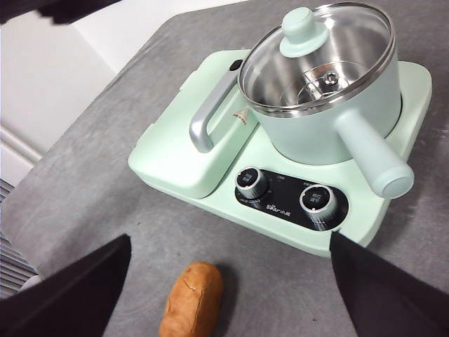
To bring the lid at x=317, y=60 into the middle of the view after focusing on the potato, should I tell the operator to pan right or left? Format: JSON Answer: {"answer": "right"}
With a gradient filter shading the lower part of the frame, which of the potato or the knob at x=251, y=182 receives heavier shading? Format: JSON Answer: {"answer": "the potato"}
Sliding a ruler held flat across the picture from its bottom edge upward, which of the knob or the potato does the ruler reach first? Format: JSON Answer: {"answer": "the potato"}
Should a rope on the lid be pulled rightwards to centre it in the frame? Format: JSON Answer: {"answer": "no"}
